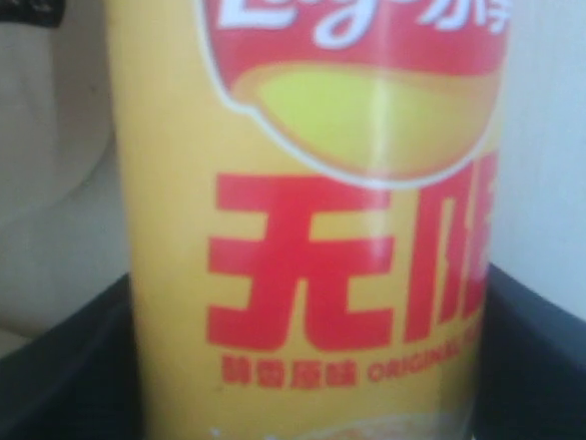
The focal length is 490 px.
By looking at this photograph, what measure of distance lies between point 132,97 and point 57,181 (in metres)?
0.09

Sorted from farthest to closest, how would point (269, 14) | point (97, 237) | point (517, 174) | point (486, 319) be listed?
point (97, 237) → point (517, 174) → point (486, 319) → point (269, 14)

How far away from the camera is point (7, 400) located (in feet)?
0.22

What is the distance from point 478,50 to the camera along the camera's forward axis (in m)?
0.07

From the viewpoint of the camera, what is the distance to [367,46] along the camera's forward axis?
6.2 centimetres

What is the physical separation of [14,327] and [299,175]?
15.1 cm

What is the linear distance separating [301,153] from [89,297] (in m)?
0.12

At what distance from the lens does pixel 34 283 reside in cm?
17.0

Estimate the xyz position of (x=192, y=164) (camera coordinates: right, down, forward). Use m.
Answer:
(-0.014, -0.008, 0.067)

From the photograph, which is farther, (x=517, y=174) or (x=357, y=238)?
(x=517, y=174)

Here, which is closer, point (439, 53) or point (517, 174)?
point (439, 53)

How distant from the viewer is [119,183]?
0.480 feet

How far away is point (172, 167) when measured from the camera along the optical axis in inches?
2.71

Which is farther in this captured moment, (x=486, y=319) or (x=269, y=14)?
(x=486, y=319)

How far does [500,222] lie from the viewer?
117mm

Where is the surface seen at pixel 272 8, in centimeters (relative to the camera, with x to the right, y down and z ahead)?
(-0.2, -2.6, 6.0)

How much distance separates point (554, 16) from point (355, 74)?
66mm

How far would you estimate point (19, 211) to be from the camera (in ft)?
0.50

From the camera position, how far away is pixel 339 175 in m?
0.07

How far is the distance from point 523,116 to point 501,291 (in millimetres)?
43

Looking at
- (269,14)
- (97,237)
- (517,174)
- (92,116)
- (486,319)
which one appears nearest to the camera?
(269,14)

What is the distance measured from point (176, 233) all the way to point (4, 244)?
0.13m

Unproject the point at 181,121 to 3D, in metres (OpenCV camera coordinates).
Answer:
(-0.015, -0.013, 0.066)
